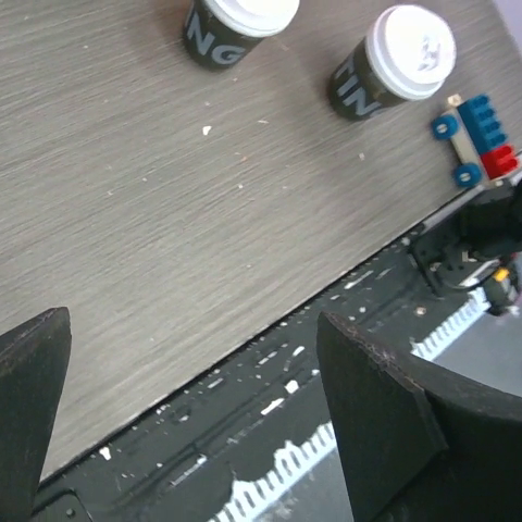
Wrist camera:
<question>Along the tool's pointing axis, how far past the tip is the white lid @ [409, 38]?
A. 34.8 centimetres
B. 15.8 centimetres</question>
<answer>A</answer>
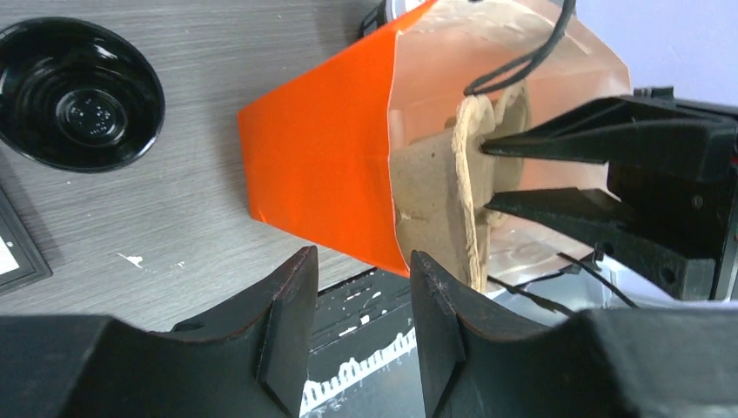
<question>Along the tool's pointing axis, how far past the tip is the orange bag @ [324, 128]?
A. 74.3 centimetres
B. 9.8 centimetres
C. 37.9 centimetres
D. 19.3 centimetres</question>
<answer>B</answer>
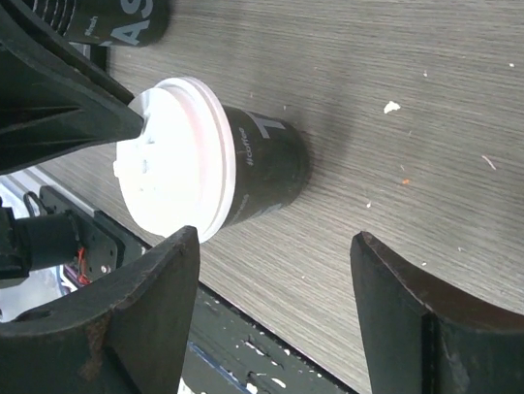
<question>Along the tool's pointing axis, how far past the tip is the cup @ [211, 169]?
A. 2.6 centimetres
B. 1.2 centimetres
C. 5.5 centimetres
D. 11.9 centimetres</question>
<answer>C</answer>
